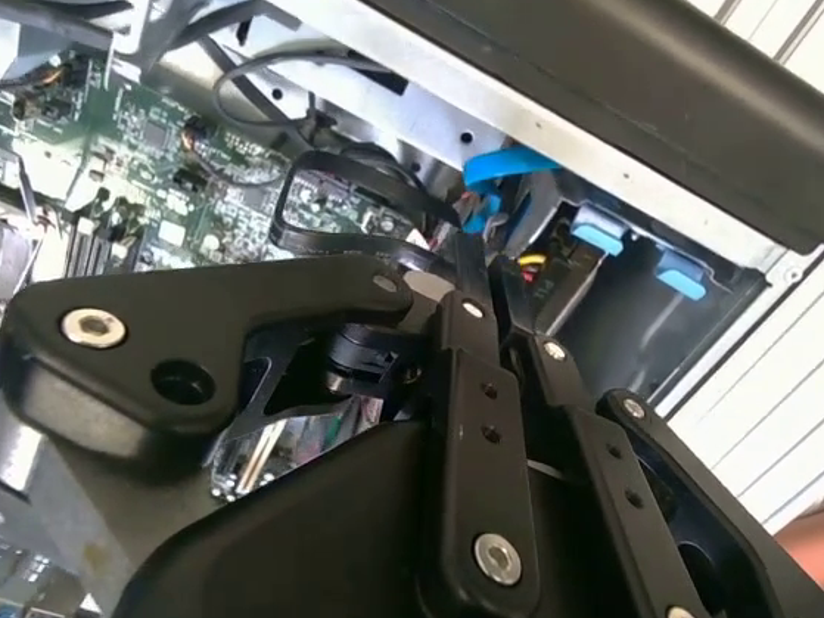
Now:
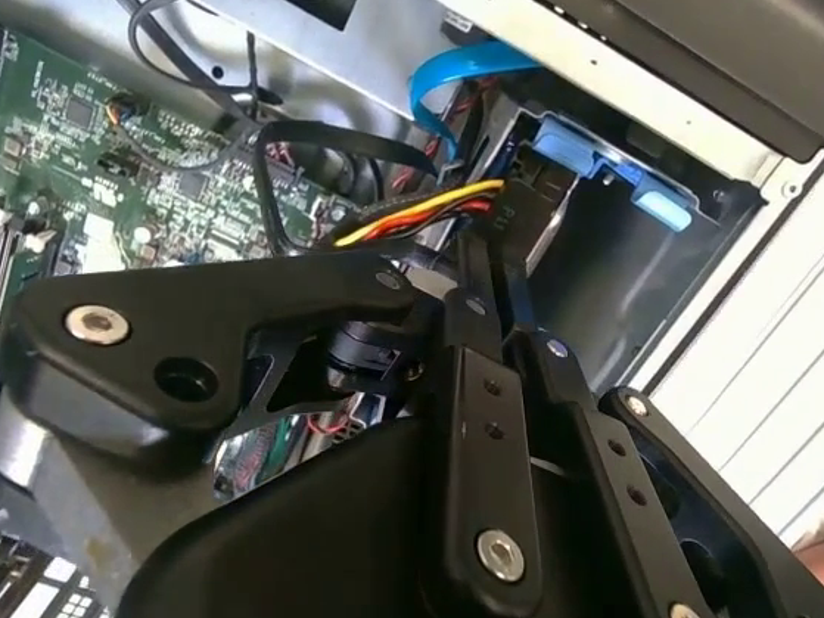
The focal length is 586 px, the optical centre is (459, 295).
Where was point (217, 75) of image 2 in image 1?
[276, 97]
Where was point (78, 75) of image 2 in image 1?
[154, 100]
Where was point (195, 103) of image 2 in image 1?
[257, 123]
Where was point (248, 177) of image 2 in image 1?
[305, 191]
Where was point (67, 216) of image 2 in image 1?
[144, 222]
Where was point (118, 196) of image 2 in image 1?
[189, 207]
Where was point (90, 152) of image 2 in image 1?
[164, 168]
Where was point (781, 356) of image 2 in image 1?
[796, 353]
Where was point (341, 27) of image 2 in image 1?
[400, 92]
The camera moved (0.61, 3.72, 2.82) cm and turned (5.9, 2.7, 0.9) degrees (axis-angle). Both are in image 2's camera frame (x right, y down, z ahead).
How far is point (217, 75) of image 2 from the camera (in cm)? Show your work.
In image 1: (276, 97)
Lens distortion: small
With the camera's turn undone = (276, 97) rotated by (-5.9, -2.7, -0.9) degrees = (248, 163)
Parallax in y = 163 - 75 = 88 px
Pixels from centre = 163 - 295 = -132 px
Depth = (focal length * move down - pixels from centre * move ahead) / parallax = (586 * 3.72 - (-132) * 2.82) / 88 = (2179.92 - (-372.24)) / 88 = 2552.16 / 88 = 29.0 cm
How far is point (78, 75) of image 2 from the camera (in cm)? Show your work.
In image 1: (154, 100)
Lens distortion: small
With the camera's turn undone = (154, 100) rotated by (-5.9, -2.7, -0.9) degrees = (125, 166)
Parallax in y = 166 - 75 = 91 px
Pixels from centre = 166 - 295 = -129 px
Depth = (focal length * move down - pixels from centre * move ahead) / parallax = (586 * 3.72 - (-129) * 2.82) / 91 = (2179.92 - (-363.78)) / 91 = 2543.7 / 91 = 28.0 cm
